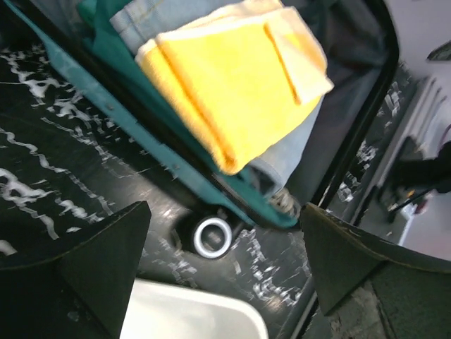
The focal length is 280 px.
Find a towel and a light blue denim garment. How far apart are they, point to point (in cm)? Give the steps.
Towel: at (242, 77), depth ≈ 24.7 cm
Light blue denim garment: at (143, 19), depth ≈ 20.8 cm
Offset across the image ≈ 8.3 cm
Depth offset = 24.7 - 20.8 = 3.9 cm
Straight-line distance = √(offset across the image² + depth offset²) = √(8.3² + 3.9²) = 9.2 cm
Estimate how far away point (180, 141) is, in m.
0.245
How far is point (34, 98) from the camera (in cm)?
30.0
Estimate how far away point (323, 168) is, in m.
0.359
